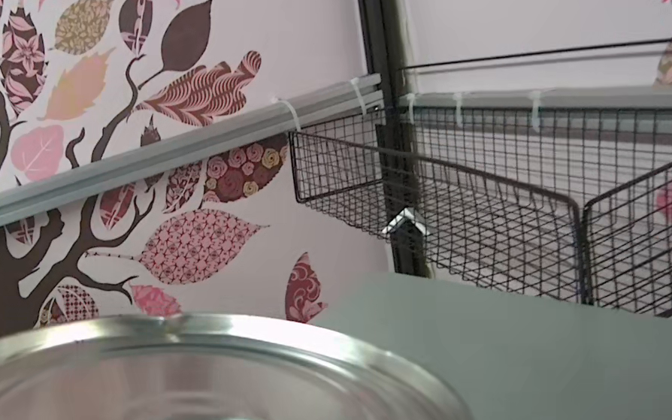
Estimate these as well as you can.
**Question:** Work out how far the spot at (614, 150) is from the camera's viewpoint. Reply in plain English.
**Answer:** Approximately 49.5 cm.

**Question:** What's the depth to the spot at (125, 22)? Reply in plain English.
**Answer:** It's 52.5 cm away.

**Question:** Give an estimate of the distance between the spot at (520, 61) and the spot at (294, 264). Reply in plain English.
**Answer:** Somewhere around 32.7 cm.

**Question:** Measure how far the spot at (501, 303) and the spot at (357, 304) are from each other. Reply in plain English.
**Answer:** 8.3 cm or so.

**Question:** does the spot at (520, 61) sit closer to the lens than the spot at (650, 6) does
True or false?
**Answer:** False

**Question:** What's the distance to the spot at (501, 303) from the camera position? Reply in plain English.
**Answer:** Roughly 34.4 cm.

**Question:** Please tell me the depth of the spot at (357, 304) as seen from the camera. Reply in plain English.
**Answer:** Depth: 36.2 cm.

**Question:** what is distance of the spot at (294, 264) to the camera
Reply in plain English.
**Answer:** Maybe 69.1 cm.

